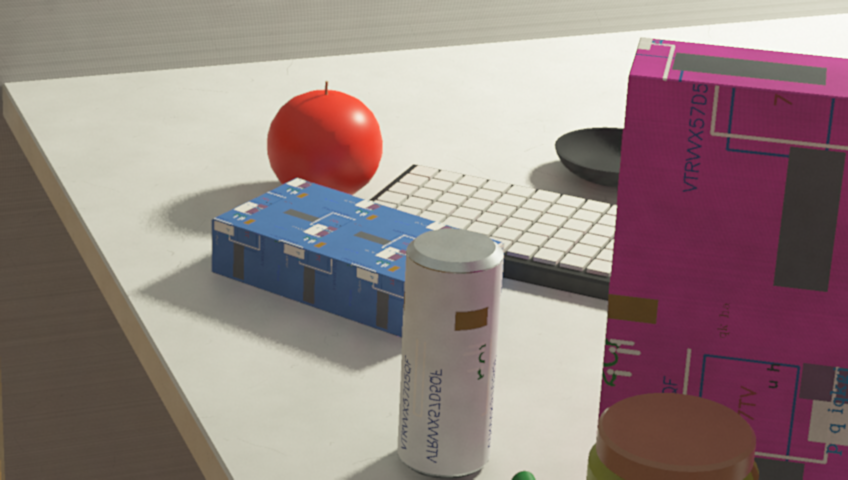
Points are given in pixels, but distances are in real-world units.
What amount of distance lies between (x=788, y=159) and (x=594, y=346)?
365 millimetres

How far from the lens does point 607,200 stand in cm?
160.6

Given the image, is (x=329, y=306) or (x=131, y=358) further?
(x=131, y=358)

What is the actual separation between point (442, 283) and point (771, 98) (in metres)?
0.227

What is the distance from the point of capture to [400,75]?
6.018ft

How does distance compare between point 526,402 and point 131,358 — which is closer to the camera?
point 526,402

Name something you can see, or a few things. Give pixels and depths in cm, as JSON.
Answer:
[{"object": "can", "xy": [449, 352], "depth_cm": 118.8}]

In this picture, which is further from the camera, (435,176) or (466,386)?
(435,176)

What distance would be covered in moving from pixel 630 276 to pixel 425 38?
2.766 ft

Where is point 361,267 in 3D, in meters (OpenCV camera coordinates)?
(-0.040, 0.017, 1.384)

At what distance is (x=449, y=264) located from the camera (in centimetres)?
117.0

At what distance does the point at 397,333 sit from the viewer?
4.541ft

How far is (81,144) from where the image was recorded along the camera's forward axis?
1.660 metres

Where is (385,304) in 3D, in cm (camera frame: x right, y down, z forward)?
(-2.4, 4.1, 138.2)

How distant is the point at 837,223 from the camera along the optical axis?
3.448ft

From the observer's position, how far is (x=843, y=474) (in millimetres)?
1103

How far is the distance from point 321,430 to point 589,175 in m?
0.416

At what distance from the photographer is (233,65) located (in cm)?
183.8
